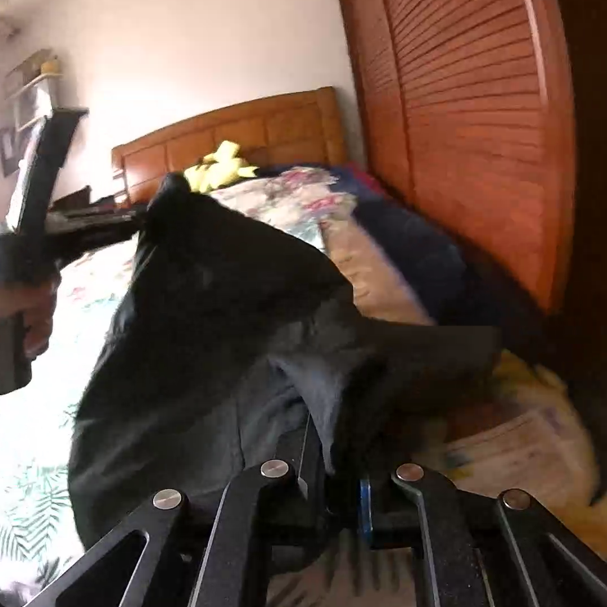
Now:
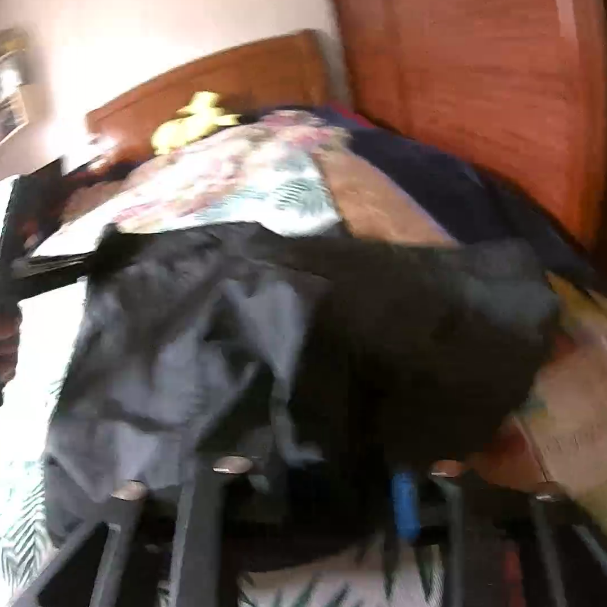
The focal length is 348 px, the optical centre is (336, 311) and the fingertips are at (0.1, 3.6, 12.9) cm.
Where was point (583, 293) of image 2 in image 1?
[531, 370]
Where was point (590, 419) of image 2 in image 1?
[503, 477]
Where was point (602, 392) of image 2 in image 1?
[520, 456]
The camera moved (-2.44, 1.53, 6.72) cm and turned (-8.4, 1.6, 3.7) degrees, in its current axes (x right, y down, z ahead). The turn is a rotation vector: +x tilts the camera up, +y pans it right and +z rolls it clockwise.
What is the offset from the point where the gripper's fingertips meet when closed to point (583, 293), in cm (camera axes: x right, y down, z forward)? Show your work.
Same point in image 1: (531, 370)
Lens distortion: too large to triangulate
Estimated depth ≈ 22.4 cm
Right of the camera ≈ 19.5 cm
Down from the camera ≈ -1.4 cm
From the fingertips = (right, down, depth) - fingertips = (19.5, -1.4, 22.4) - (0.1, 3.6, 12.9) = (19.4, -5.0, 9.5) cm
If I closed now, would that point be between the fingertips? no
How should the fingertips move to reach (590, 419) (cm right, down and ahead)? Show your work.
Same point in image 1: (503, 477)
Lens distortion: too large to triangulate
Estimated depth ≈ 14.4 cm
Right of the camera ≈ 13.7 cm
Down from the camera ≈ 5.8 cm
From the fingertips = (right, down, depth) - fingertips = (13.7, 5.8, 14.4) - (0.1, 3.6, 12.9) = (13.6, 2.2, 1.5) cm
If I closed now, would that point be between the fingertips? no
